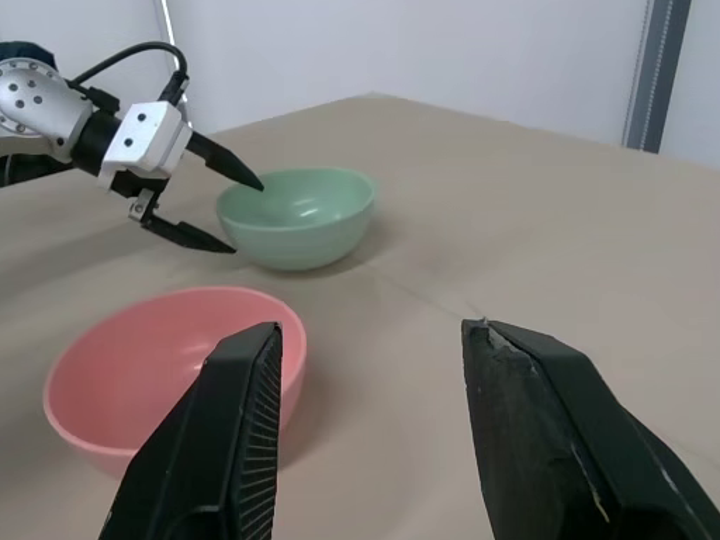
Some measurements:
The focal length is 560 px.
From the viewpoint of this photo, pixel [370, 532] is 240 mm away.
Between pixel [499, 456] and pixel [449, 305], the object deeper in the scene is pixel [449, 305].
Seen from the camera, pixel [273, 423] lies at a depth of 82 mm.
